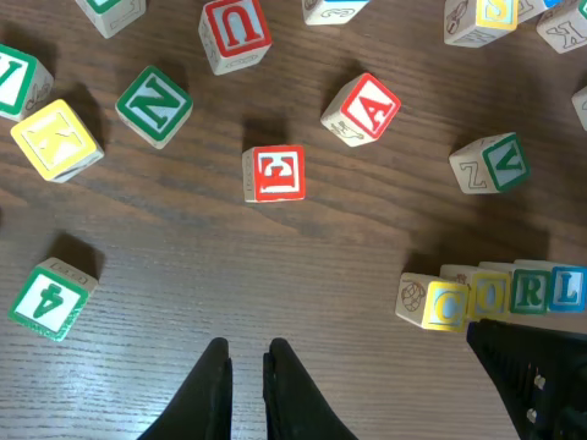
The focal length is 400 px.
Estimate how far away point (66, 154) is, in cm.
19.6
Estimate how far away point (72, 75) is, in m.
0.223
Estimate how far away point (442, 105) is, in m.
0.271
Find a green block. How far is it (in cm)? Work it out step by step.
Position in the image: (506, 164)
Edge pixels: (498, 142), (515, 184)
Span in pixels = √((515 - 498)² + (184 - 142)²) = 45 px
Physical span ≈ 2.9 cm
Distance = focal length · physical span / span in pixels = 400 · 2.9 / 45 = 25.8 cm
